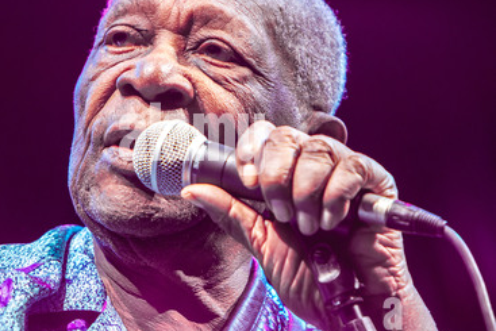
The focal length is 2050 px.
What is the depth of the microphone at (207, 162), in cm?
108.3
